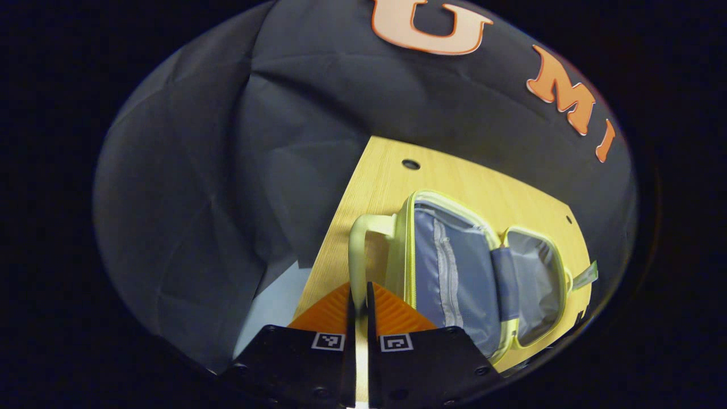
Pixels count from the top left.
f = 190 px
Say whether the suitcase at (454, 267) sits closer to the lens than the spot at (478, 174) does. (yes/no)
yes

Tell which is farther away: the spot at (488, 241) or the spot at (487, 275).
the spot at (488, 241)

How far into the scene is the spot at (481, 291), counting from the camera?
~7.2 in

